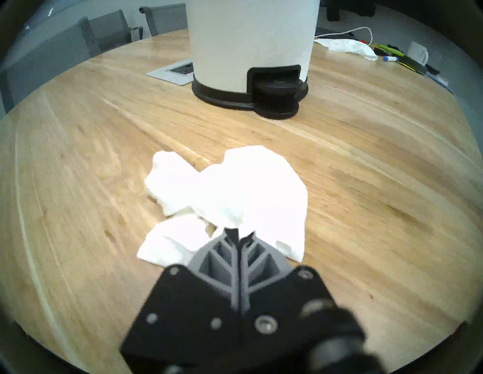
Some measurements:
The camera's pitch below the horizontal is 51°.
